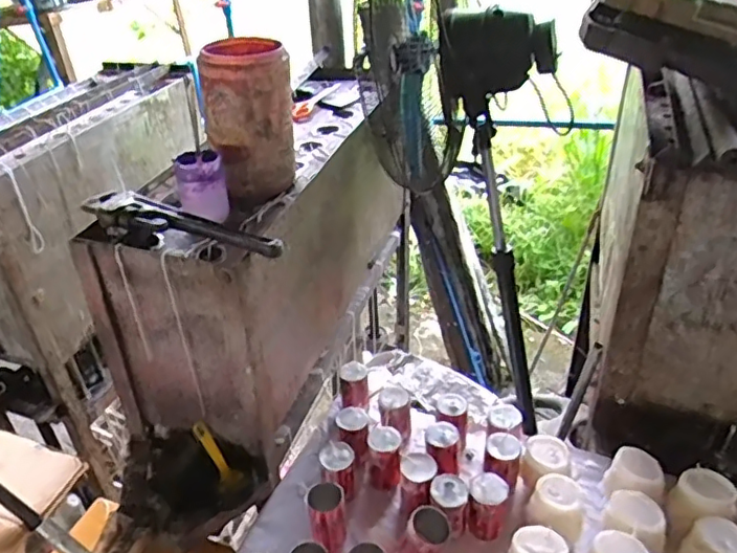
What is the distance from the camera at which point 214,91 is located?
827 millimetres

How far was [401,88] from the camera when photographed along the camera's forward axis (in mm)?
1119

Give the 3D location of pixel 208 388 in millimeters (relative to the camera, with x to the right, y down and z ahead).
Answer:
(-234, 163, 875)

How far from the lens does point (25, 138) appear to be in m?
1.189

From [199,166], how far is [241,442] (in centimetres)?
41.4

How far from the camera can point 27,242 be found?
1.175 metres

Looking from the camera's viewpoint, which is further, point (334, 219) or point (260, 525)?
point (334, 219)

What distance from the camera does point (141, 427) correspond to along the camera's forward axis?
3.190ft

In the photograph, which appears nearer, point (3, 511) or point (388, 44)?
point (3, 511)

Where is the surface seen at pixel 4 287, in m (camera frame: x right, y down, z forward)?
(-0.725, 0.022, 1.166)

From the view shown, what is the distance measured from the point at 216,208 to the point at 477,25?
55.7 cm

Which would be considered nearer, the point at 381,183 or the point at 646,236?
the point at 646,236

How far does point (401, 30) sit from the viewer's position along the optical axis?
1138mm

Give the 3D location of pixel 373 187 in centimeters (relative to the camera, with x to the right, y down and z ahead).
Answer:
(0.8, -17.9, 123.3)

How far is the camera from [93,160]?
130.0 centimetres

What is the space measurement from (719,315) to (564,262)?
1775 mm

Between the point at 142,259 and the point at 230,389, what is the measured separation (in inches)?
8.86

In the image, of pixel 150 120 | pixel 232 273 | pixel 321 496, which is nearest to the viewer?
pixel 232 273

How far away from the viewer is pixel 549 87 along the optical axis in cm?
114.9

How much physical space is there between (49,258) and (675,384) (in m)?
1.189

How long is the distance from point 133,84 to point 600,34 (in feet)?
3.398

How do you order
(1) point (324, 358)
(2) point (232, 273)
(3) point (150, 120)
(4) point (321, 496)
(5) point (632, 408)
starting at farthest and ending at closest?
1. (3) point (150, 120)
2. (1) point (324, 358)
3. (5) point (632, 408)
4. (4) point (321, 496)
5. (2) point (232, 273)

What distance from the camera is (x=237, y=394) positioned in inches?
33.59
